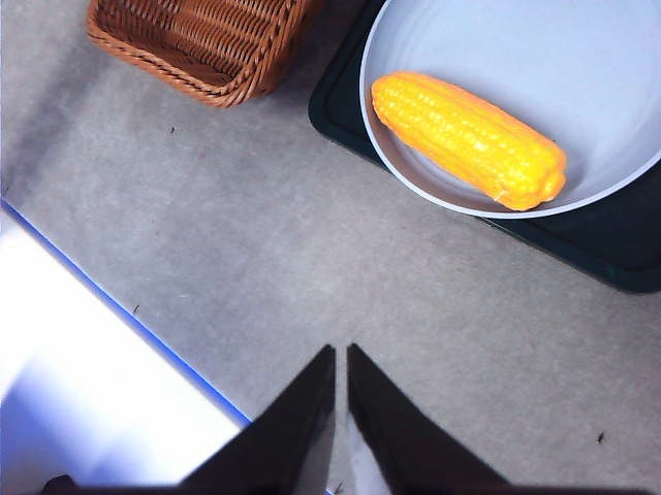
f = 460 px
Q: what depth is the point at (292, 246) at
Measure in millimeters.
A: roughly 353 mm
Q: Which is more close to camera, the point at (182, 166) or the plate @ (558, 62)?
A: the plate @ (558, 62)
Q: How far is the point at (307, 311) from the plate @ (558, 62), in millimeters?
A: roughly 235 mm
Q: does the point at (307, 311) sit further than 140 mm away from the lens
A: yes
Q: What distance is there between the point at (160, 468) and the point at (219, 348), in millimeters?
A: roughly 104 mm
Q: What's the camera depth reading for the point at (344, 38), in millimeters?
A: roughly 364 mm
Q: What is the depth value of the point at (219, 348), in millimeters?
A: roughly 362 mm
Q: Camera distance of the point at (160, 468), in millimeters?
A: roughly 363 mm
